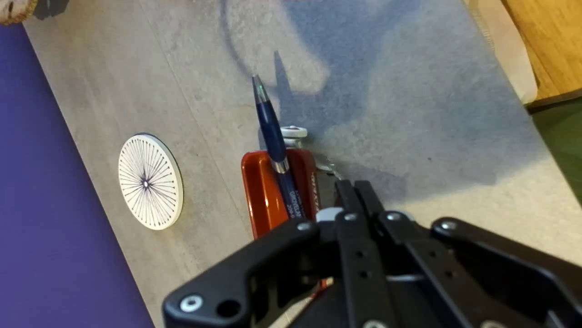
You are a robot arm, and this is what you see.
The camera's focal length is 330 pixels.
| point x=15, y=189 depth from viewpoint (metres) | 0.374 |
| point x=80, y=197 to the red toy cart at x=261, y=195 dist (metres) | 0.321 |
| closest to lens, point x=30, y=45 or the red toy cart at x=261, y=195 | red toy cart at x=261, y=195 |
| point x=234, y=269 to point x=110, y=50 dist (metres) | 0.357 |
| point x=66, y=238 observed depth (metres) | 0.393 |
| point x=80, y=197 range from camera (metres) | 0.424 |
